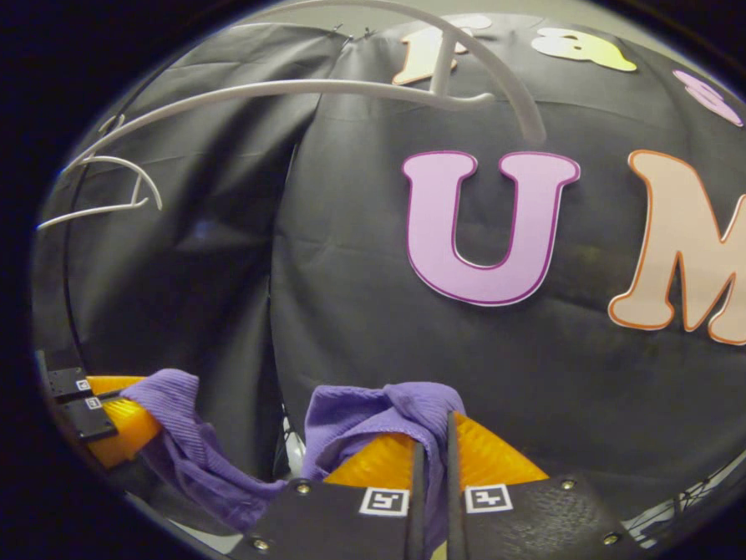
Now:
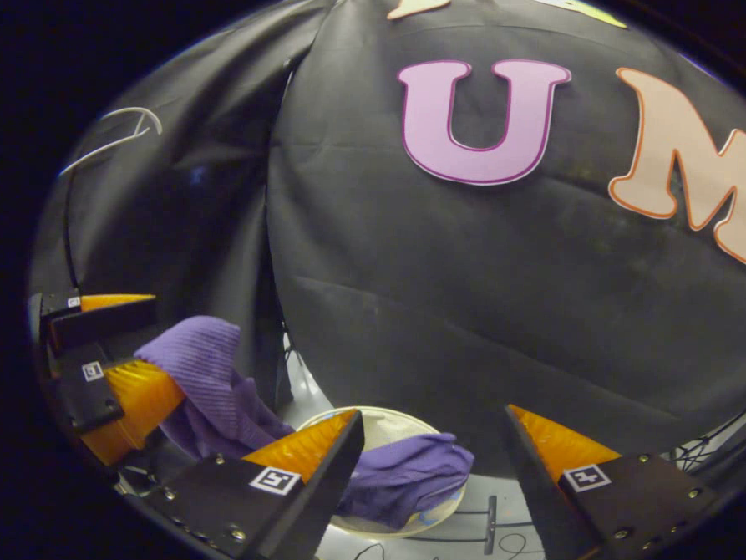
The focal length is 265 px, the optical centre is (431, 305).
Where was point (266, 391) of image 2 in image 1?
[265, 469]
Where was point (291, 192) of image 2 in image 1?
[295, 291]
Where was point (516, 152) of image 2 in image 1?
[519, 272]
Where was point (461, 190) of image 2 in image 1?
[465, 309]
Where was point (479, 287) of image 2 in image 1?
[482, 399]
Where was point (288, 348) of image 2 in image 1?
[288, 430]
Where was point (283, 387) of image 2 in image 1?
[281, 461]
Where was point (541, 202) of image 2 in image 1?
[543, 321]
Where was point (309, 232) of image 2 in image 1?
[313, 333]
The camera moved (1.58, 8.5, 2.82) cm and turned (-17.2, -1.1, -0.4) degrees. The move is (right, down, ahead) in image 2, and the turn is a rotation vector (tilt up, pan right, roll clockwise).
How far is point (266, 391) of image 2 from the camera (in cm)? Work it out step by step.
Same point in image 1: (265, 469)
Lens distortion: too large to triangulate
Depth by eye ≈ 78.6 cm
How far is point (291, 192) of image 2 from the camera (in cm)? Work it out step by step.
Same point in image 1: (295, 291)
Lens distortion: too large to triangulate
Depth by eye ≈ 50.2 cm
